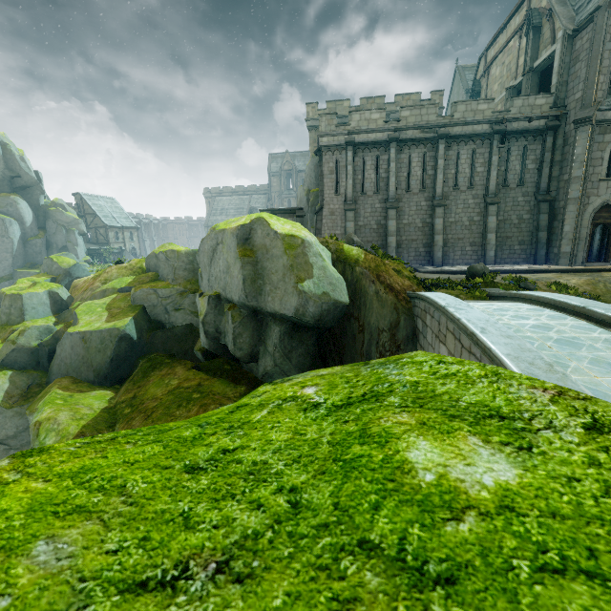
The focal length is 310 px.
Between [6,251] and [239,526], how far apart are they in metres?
53.9

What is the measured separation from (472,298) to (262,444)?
1289 centimetres

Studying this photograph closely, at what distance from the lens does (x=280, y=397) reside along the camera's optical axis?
125 centimetres

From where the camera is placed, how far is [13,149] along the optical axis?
40969 millimetres

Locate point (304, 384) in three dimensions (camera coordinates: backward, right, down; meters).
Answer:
(-1.33, -0.01, 0.34)

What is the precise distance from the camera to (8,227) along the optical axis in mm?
38688

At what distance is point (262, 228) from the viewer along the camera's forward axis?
1093 cm

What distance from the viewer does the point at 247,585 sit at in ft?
2.07

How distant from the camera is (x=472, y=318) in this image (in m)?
6.61

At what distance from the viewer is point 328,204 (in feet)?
75.2

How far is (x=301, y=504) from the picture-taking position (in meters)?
0.78

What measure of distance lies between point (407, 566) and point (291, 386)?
2.60 ft

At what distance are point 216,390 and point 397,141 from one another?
19940 millimetres

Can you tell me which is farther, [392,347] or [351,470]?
[392,347]

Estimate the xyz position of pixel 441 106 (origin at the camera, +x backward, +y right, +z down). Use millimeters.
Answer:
(-30625, 13638, -19954)

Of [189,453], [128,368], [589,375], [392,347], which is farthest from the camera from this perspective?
[128,368]

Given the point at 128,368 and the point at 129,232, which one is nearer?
the point at 128,368

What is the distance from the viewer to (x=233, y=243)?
37.0 ft

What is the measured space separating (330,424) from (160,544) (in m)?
0.55

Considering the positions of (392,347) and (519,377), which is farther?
(392,347)

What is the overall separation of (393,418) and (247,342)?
10.9 meters

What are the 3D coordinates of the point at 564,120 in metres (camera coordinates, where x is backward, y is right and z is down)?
(-19.42, 16.48, -11.74)

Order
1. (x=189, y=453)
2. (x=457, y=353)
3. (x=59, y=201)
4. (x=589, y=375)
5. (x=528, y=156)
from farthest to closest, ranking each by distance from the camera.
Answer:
(x=59, y=201) > (x=528, y=156) > (x=457, y=353) > (x=589, y=375) > (x=189, y=453)
